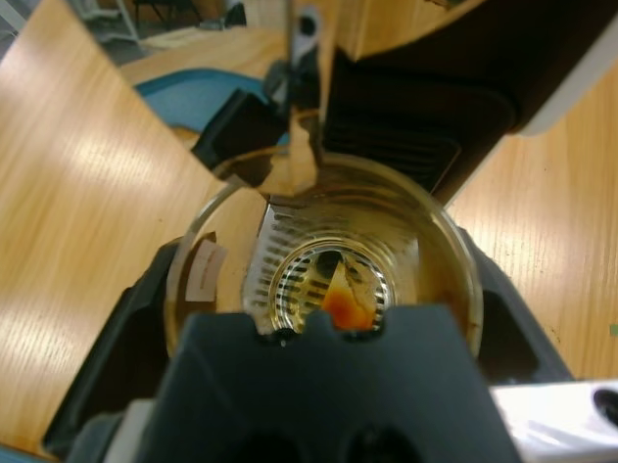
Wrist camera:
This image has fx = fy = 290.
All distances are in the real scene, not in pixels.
**How far is point (92, 105) away from point (52, 92)?**
0.050 m.

**How far is it from point (511, 143) over to point (47, 389)?**
0.338 m.

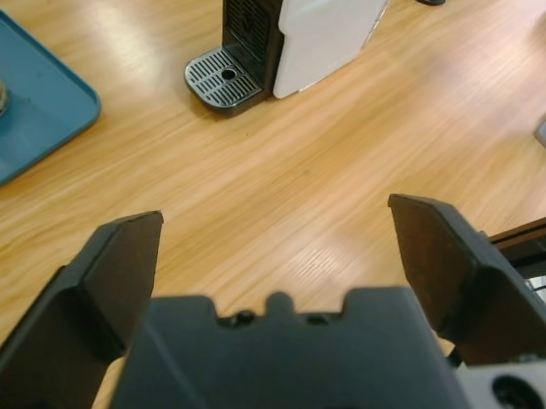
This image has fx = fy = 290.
**How far is point (358, 74) away from point (327, 175)?**
0.196 m.

**How far is it from point (363, 235) over to point (250, 25)?**
0.277 m.

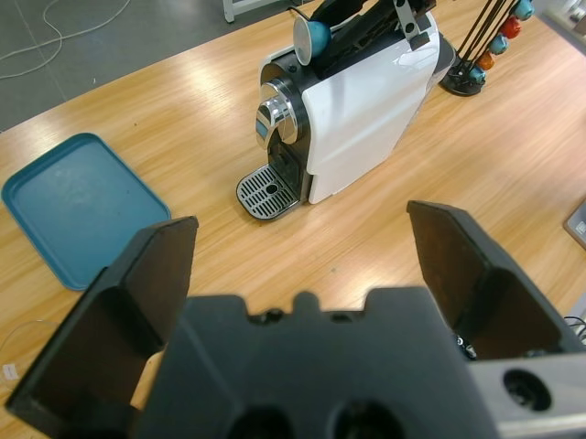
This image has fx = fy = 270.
**How far is point (210, 31) away from point (113, 129)?**
1.567 m.

**How far is it from point (344, 271) over to point (30, 225)?**
0.477 m.

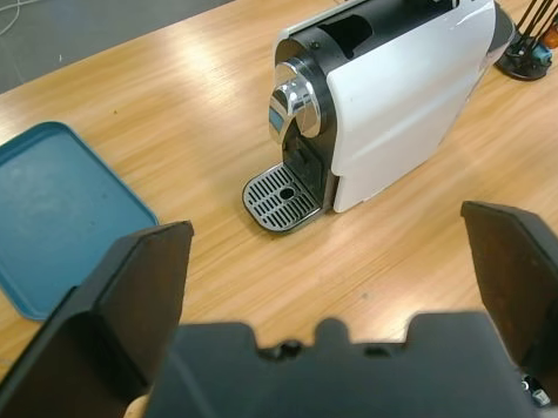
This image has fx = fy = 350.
**How far is point (407, 222) away from point (133, 260)?**
0.413 m.

**How far is it from point (533, 269) over to point (542, 335)?**
0.015 m.

